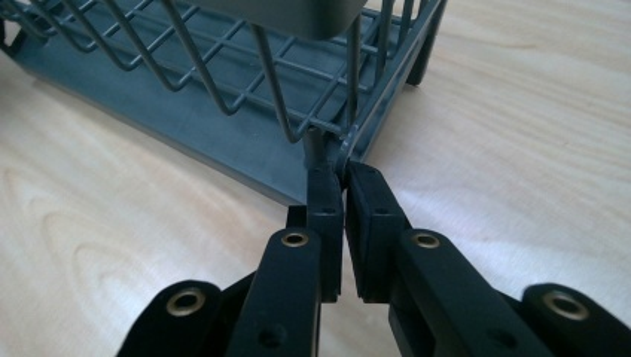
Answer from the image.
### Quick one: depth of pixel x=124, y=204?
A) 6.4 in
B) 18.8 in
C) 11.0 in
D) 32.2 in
A

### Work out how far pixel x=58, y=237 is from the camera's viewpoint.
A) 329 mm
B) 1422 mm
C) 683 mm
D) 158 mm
D

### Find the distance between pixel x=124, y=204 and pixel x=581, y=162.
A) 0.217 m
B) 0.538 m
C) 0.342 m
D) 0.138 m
A

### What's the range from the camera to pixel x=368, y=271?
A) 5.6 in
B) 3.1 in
B

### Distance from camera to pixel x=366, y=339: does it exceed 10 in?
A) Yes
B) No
B

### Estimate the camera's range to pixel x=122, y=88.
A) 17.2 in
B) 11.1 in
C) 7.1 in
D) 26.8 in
C

